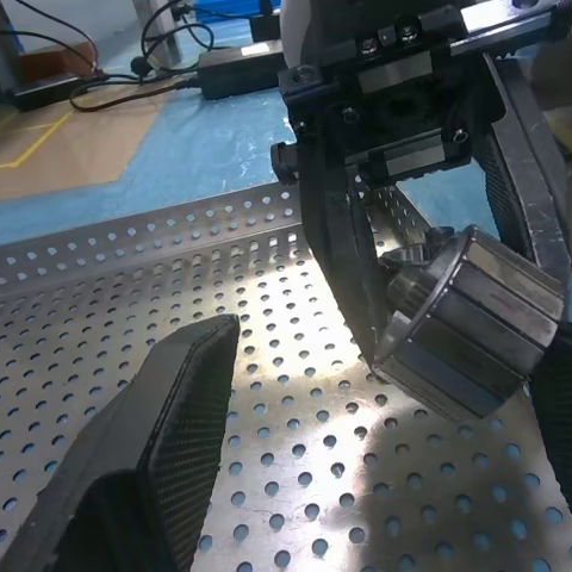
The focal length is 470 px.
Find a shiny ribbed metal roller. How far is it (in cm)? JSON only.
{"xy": [471, 328], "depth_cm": 8.6}
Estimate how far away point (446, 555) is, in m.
0.159
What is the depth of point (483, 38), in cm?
11.5
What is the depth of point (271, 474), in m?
0.193
